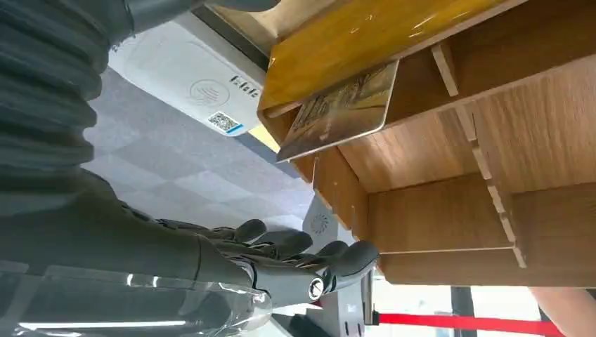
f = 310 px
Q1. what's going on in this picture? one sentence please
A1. a dark robotic hand and arm are next to a wooden shelf unit with a thin printed card sticking out of it, above a grey tiled floor.

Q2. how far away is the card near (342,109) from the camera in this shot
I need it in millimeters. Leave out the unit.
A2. 132

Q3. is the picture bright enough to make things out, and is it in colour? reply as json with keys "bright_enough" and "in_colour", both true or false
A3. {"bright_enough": true, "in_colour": true}

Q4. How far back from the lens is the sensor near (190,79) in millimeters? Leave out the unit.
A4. 214

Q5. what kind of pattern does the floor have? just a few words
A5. grey checkered squares

